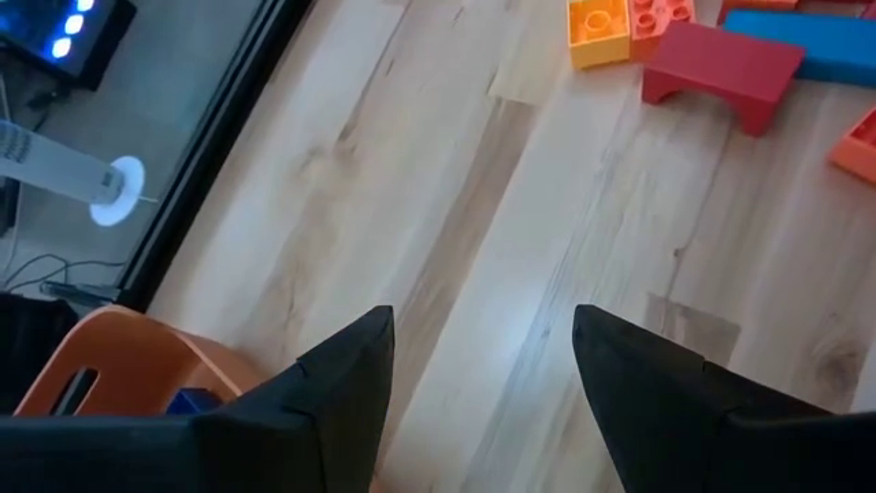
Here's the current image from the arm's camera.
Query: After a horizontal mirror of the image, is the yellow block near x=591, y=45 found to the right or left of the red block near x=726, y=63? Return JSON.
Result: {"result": "right"}
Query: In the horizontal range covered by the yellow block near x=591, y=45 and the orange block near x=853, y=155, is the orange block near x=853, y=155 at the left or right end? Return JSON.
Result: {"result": "right"}
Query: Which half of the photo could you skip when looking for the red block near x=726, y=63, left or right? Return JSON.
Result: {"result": "left"}
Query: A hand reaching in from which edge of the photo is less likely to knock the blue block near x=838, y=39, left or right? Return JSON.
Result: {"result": "left"}
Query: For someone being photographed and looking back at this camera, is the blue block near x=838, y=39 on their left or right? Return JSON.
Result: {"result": "left"}
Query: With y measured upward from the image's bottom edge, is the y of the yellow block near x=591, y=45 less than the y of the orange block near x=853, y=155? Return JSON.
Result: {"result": "no"}
